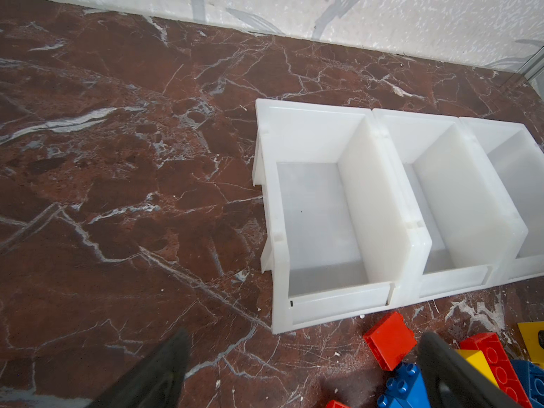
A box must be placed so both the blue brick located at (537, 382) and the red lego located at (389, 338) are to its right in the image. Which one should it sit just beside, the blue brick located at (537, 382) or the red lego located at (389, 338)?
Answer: the red lego
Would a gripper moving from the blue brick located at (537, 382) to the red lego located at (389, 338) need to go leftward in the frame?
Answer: yes
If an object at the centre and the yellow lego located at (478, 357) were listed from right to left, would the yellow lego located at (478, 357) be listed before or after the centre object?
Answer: before
